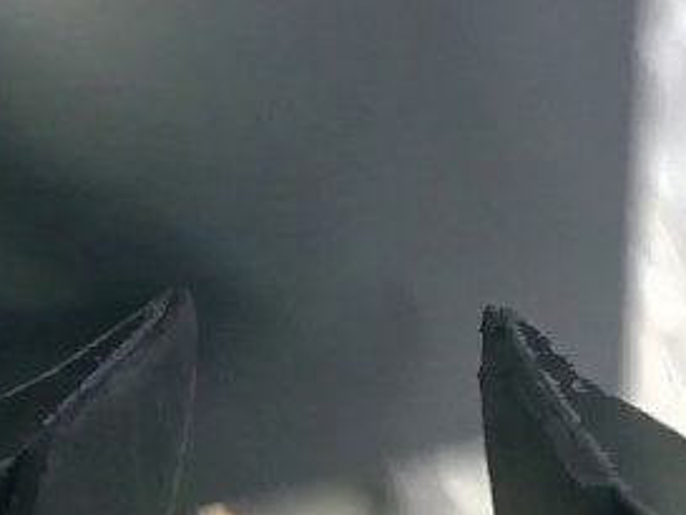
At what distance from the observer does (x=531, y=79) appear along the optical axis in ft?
0.586

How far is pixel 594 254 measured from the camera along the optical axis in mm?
194

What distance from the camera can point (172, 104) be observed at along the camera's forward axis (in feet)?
0.530

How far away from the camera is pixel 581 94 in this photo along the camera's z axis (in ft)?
0.602

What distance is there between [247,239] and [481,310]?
4.7 cm

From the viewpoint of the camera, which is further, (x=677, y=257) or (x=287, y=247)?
(x=677, y=257)

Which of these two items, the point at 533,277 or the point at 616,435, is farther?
the point at 533,277

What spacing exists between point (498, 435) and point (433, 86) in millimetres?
66

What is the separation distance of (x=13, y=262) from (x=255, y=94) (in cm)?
4.8

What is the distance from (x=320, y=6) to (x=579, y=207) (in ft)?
0.211

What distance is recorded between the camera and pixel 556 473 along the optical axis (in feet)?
0.303

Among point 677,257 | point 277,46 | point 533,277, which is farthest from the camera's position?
point 677,257

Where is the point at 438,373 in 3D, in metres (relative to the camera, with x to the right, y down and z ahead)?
(0.018, 0.021, 0.185)

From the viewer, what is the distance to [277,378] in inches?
6.76

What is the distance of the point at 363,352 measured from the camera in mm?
177

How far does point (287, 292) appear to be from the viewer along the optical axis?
17.1 cm

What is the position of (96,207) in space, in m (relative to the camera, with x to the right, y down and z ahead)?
(-0.040, -0.008, 0.162)

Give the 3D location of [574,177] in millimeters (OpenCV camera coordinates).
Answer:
(44, -16, 187)

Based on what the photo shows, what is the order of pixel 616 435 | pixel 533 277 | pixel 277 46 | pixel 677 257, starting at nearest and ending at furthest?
pixel 616 435, pixel 277 46, pixel 533 277, pixel 677 257

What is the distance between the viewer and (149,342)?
4.98 inches

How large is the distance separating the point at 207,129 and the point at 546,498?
0.297ft

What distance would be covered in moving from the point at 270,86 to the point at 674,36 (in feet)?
0.354

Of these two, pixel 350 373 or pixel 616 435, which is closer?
pixel 616 435
